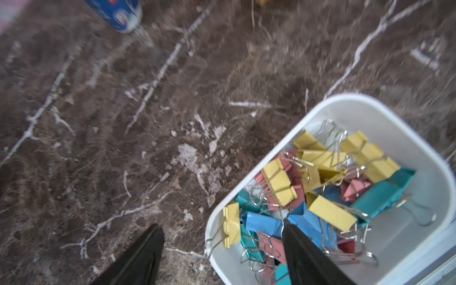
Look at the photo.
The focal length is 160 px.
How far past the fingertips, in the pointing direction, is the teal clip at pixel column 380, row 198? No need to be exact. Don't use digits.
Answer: Six centimetres.
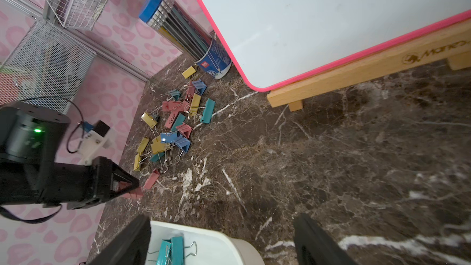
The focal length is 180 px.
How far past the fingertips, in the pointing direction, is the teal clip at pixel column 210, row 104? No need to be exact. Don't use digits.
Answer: Thirty-three centimetres.
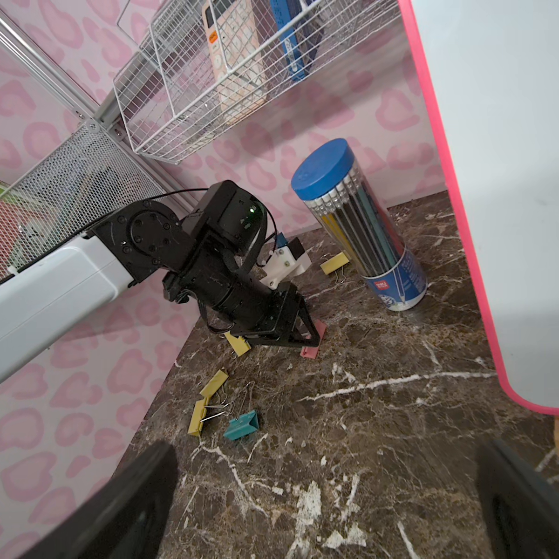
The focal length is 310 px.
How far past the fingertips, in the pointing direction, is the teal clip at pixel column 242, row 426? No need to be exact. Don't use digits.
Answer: Twenty-five centimetres.
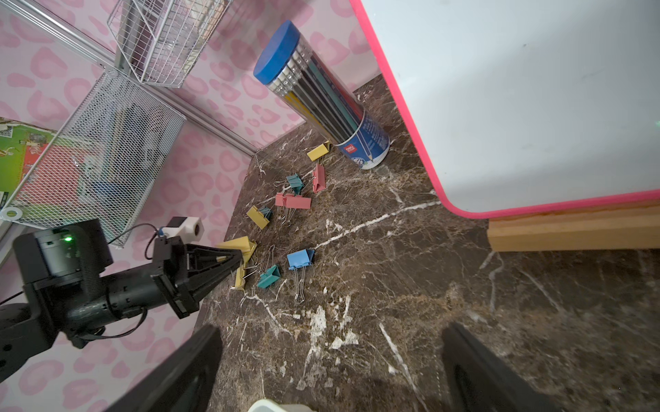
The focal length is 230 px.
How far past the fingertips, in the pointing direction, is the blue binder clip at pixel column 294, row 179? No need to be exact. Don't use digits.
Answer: Forty-two centimetres.
